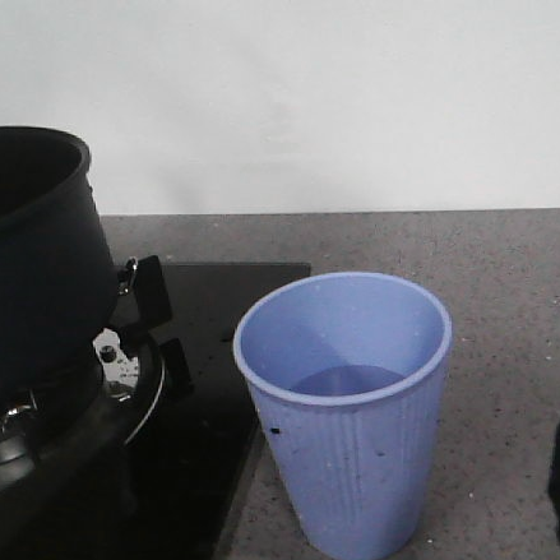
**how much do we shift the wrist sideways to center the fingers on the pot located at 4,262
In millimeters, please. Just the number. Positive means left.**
+137

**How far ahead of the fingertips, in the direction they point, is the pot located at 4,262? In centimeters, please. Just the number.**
14.6

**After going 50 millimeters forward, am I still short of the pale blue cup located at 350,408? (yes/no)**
yes

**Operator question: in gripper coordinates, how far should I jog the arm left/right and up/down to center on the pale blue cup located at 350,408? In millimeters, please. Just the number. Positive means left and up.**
(-2, -37)

